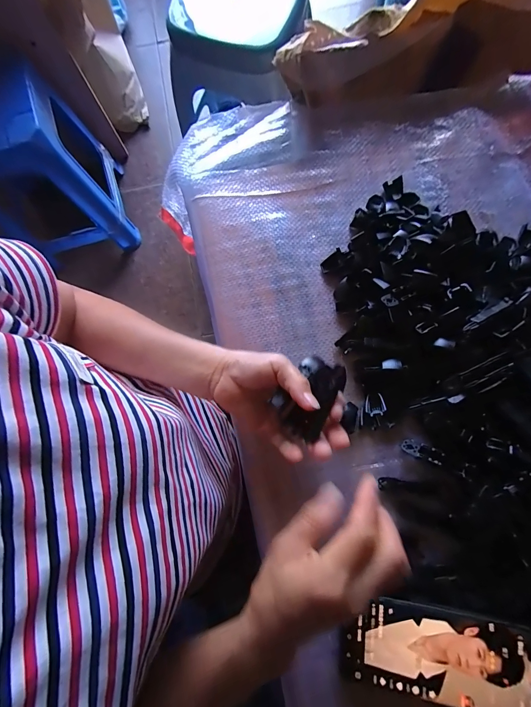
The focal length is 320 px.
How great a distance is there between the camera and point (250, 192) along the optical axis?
373 mm

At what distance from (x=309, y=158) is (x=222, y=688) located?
1.663 ft

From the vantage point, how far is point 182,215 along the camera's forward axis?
19.38 inches

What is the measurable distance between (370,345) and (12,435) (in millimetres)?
297

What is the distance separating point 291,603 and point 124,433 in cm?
15.8

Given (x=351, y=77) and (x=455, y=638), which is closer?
(x=455, y=638)

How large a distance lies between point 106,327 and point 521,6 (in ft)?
1.916

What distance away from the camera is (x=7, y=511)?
15.0 centimetres

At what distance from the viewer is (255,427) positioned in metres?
0.298

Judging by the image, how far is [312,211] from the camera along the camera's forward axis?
373 millimetres

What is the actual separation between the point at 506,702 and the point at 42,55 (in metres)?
1.611

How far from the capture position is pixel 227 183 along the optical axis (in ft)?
1.224

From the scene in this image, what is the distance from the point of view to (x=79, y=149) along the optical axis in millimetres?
1083

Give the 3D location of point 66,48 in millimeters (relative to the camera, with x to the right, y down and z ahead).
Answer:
(-560, -856, 929)

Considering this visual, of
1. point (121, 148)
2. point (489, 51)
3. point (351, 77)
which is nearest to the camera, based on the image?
point (351, 77)

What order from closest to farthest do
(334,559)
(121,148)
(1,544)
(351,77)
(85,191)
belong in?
(1,544)
(334,559)
(351,77)
(85,191)
(121,148)

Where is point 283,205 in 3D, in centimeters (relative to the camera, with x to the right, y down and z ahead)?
(2.1, -17.0, 37.3)

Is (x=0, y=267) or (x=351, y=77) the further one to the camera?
(x=351, y=77)

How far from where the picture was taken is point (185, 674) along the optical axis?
0.236m

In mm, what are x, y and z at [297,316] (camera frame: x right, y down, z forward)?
(36, -40, 353)

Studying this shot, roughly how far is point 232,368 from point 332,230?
205mm

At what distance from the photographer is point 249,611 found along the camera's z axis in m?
0.224

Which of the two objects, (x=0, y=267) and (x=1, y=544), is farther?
(x=0, y=267)
